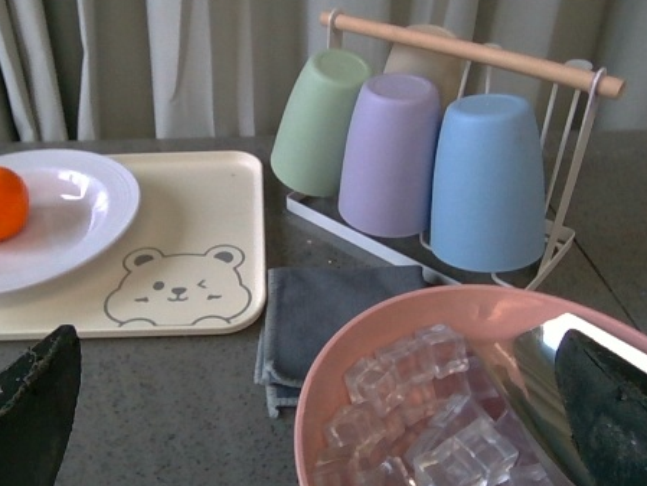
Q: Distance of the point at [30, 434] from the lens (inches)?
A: The depth is 3 inches.
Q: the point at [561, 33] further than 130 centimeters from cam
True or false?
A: false
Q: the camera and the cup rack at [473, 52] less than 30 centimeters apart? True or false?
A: false
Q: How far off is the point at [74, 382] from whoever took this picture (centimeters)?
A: 9 centimeters, roughly.
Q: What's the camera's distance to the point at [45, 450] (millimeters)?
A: Estimated at 85 millimeters.
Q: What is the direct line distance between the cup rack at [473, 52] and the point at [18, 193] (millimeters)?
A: Straight line: 395 millimeters.
